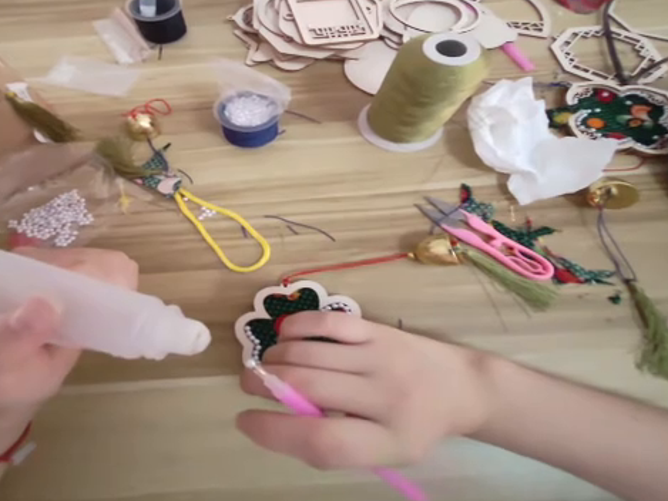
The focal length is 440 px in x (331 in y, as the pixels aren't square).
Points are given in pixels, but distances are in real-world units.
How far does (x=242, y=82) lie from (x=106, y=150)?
13.5cm

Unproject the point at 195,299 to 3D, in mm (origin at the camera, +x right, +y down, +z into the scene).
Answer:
(-92, 43, 301)

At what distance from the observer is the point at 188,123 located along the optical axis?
0.324 metres

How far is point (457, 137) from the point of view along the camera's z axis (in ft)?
1.139

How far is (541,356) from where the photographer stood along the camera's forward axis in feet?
1.069

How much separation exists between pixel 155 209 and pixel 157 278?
0.063m

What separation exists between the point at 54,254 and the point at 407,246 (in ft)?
0.739

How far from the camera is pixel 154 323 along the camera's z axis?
0.503ft

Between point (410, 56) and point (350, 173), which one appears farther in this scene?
point (350, 173)

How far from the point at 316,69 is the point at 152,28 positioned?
0.152 metres

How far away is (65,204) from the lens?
0.295 metres

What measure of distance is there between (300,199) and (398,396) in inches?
6.65

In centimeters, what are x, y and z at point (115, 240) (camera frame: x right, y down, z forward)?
(-15.3, -0.7, 29.9)

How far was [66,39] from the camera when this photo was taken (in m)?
0.318

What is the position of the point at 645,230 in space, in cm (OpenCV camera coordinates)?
(20.2, -2.4, 34.9)

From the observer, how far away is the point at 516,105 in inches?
12.23

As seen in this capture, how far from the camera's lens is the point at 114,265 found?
0.180m

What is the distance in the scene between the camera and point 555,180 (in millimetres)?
329

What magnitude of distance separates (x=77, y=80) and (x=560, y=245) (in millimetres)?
404
